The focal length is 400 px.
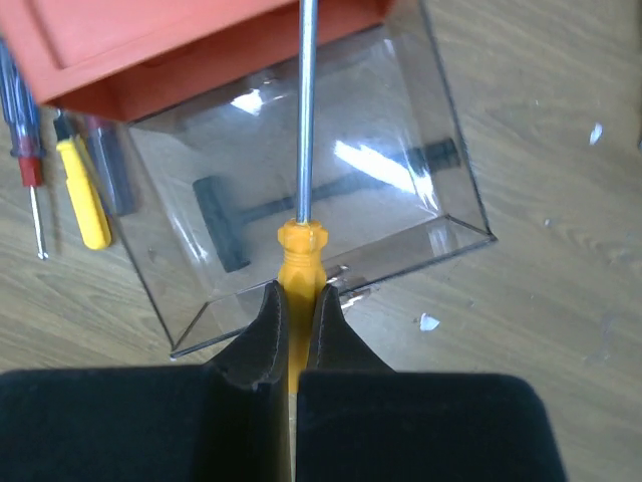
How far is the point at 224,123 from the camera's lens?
0.979 ft

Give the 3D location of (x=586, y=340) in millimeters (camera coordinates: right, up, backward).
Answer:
(228, -85, -338)

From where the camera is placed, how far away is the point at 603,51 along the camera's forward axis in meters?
0.294

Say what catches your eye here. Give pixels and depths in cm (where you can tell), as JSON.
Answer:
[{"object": "black hammer", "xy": [226, 226], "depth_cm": 31.3}, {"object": "clear drawer", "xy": [391, 90]}, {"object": "orange-handled screwdriver", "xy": [301, 251], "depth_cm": 13.2}]

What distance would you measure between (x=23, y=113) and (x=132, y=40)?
0.634 ft

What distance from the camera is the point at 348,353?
0.274 feet

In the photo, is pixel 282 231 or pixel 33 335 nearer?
pixel 282 231

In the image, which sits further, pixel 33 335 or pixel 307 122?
pixel 33 335

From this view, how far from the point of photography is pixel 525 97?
299 millimetres

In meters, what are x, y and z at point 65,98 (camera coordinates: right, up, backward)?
(-0.110, 0.061, -0.166)

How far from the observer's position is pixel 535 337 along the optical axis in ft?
1.105

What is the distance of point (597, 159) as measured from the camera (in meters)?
0.309

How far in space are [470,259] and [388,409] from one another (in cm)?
31.3

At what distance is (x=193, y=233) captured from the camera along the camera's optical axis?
31.4 centimetres

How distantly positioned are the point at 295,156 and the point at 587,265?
0.258 metres

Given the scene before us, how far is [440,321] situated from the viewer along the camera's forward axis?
0.332 meters

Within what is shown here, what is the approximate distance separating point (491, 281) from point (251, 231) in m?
0.202

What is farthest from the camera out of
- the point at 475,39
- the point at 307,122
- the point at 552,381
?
the point at 552,381
